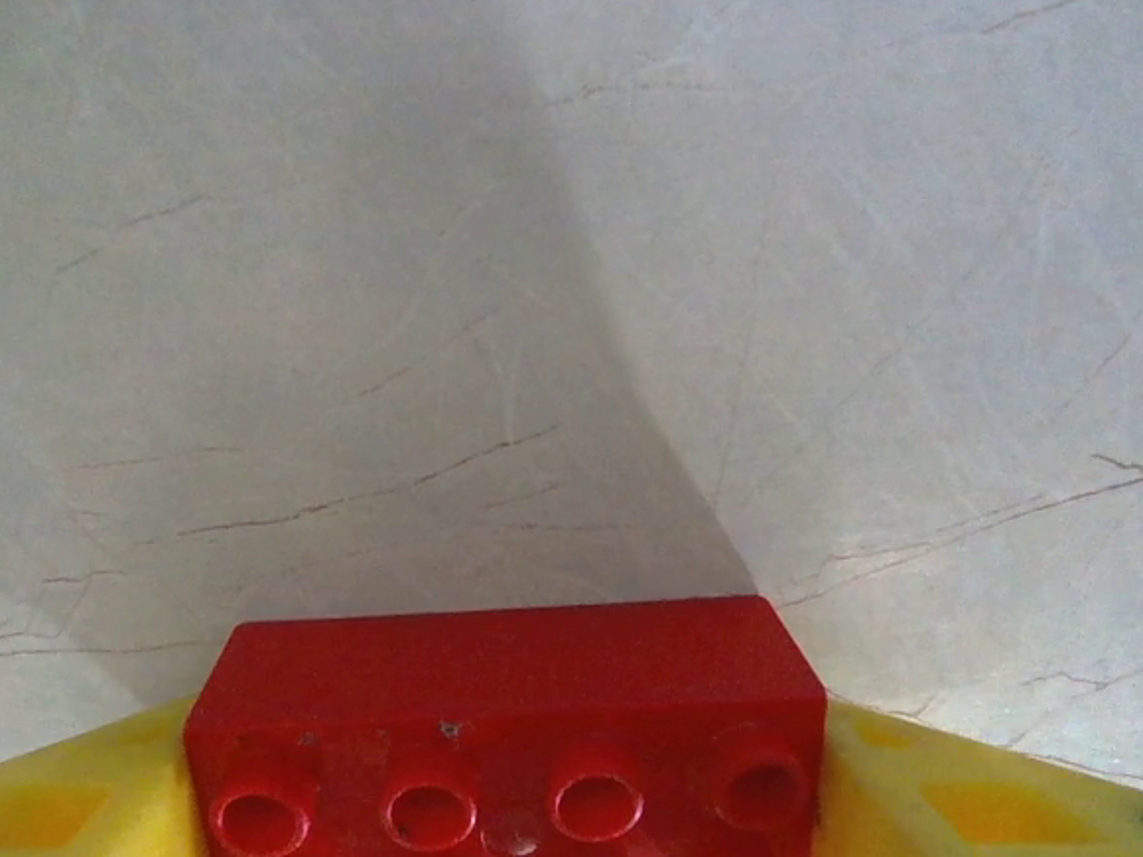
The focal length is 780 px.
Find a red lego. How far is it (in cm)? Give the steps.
Pixel: (588, 761)
Edges: (190, 758), (818, 758)
Size in pixels = 818 - 190 = 628 px
Actual size: about 6.3 cm
Depth = focal length * actual size / size in pixels = 780 * 6.3 / 628 = 7.8 cm
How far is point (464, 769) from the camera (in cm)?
7.5
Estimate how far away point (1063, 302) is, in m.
0.081
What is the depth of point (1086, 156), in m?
0.076
